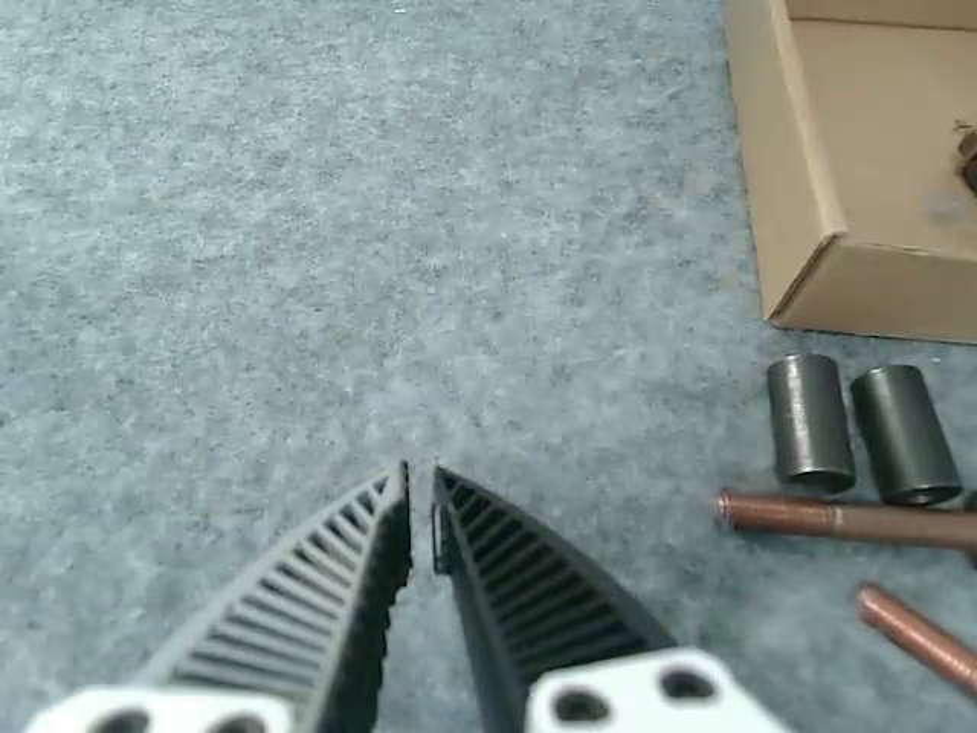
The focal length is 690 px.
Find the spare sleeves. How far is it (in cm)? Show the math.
Pixel: (809, 420)
Edge pixels: (804, 355), (816, 487)
Span in pixels = √((816 - 804)² + (487 - 355)²) = 133 px
True span ≈ 3.4 cm
Distance = focal length · true span / span in pixels = 690 · 3.4 / 133 = 17.6 cm
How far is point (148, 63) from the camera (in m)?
0.258
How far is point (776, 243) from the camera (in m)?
0.201
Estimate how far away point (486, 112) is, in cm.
25.1
